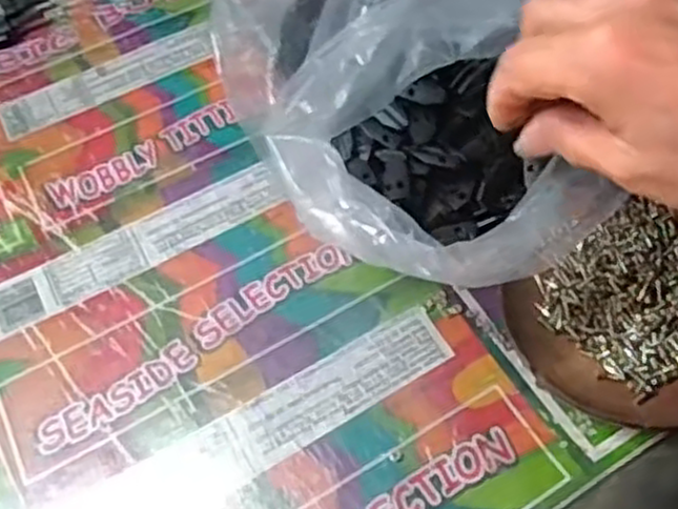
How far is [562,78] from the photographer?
24.4cm

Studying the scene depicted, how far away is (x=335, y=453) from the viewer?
312 mm

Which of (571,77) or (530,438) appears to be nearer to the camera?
(571,77)

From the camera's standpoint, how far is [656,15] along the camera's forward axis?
23.0 centimetres

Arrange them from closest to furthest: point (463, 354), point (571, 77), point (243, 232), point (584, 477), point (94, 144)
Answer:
point (571, 77)
point (584, 477)
point (463, 354)
point (243, 232)
point (94, 144)

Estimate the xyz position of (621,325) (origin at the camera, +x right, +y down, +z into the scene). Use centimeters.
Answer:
(11.4, 2.9, 30.8)

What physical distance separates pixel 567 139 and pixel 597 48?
0.049 m

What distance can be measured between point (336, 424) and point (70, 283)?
0.142m

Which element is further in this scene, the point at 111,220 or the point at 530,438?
the point at 111,220

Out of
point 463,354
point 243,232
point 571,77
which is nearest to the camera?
point 571,77

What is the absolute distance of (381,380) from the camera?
0.327 metres

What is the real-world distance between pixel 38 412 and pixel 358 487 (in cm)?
13.4

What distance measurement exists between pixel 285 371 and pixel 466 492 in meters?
0.090

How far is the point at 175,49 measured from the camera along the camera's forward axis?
1.522ft

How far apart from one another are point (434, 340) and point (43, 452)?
156 mm

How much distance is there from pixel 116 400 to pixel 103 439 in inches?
0.63

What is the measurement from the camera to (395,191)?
356 mm

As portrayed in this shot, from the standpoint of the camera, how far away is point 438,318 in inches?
13.26

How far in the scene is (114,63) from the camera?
1.528 ft

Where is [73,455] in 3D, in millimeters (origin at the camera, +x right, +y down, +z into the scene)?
(-99, 77, 334)

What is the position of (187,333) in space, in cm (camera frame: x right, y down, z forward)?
(-6.1, 3.3, 35.5)

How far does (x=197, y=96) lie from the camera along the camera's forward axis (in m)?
0.439

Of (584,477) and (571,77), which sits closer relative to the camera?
(571,77)
